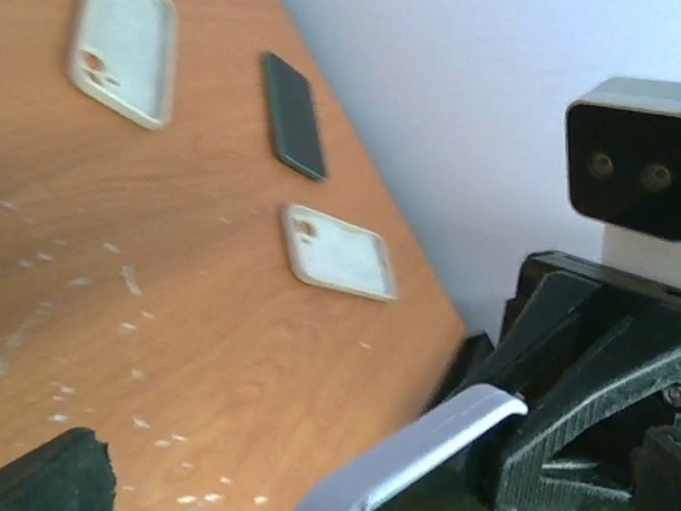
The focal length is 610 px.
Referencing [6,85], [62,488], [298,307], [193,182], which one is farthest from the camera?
[298,307]

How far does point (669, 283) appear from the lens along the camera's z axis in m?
0.204

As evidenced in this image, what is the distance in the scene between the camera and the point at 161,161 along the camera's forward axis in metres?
0.457

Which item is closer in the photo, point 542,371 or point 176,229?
point 542,371

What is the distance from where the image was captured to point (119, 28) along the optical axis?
47.5 cm

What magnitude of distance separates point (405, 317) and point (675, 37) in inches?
16.24

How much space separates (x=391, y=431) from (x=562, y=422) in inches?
16.36

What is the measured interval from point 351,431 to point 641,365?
36.9 cm

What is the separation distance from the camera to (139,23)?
0.497m

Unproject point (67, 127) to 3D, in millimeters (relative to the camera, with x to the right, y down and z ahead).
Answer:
(-179, -84, 398)

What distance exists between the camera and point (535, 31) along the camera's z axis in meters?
0.671

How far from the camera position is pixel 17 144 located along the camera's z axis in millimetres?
363

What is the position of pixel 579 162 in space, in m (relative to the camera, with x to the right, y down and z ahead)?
(0.078, -0.030, 0.193)

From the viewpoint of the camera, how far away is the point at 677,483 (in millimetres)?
79

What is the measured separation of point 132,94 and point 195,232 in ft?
0.374

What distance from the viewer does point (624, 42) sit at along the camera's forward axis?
2.092 feet

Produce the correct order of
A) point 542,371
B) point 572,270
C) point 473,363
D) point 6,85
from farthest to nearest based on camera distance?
point 473,363, point 6,85, point 572,270, point 542,371

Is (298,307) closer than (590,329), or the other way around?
(590,329)

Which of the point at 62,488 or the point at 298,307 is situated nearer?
the point at 62,488

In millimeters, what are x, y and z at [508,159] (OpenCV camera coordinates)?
(204, -116, 724)

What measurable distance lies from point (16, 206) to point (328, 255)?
0.290 meters

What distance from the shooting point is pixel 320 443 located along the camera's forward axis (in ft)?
1.534

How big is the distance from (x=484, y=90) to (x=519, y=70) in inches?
1.83
